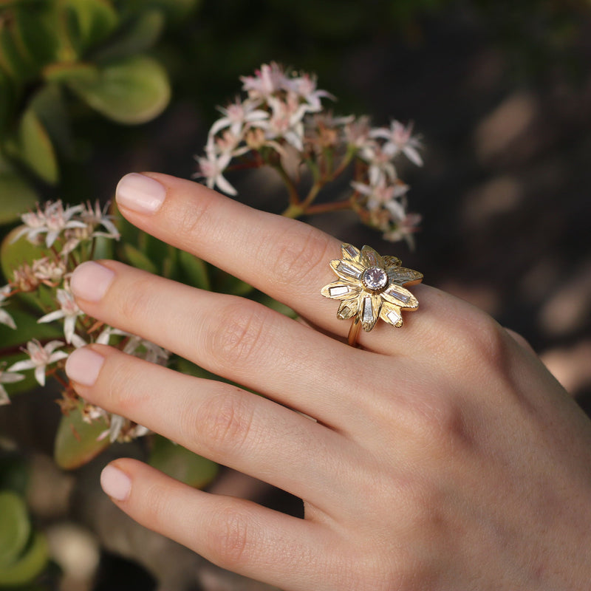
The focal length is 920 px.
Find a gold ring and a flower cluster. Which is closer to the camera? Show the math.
Gold ring: pixel (371, 289), depth ≈ 20.2 cm
Flower cluster: pixel (312, 149), depth ≈ 23.9 cm
Depths: 20.2 < 23.9
Answer: gold ring
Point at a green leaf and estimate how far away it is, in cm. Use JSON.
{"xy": [127, 90], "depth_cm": 24.9}
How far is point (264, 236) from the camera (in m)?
0.211
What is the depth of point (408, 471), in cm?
19.9
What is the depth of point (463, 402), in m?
0.206
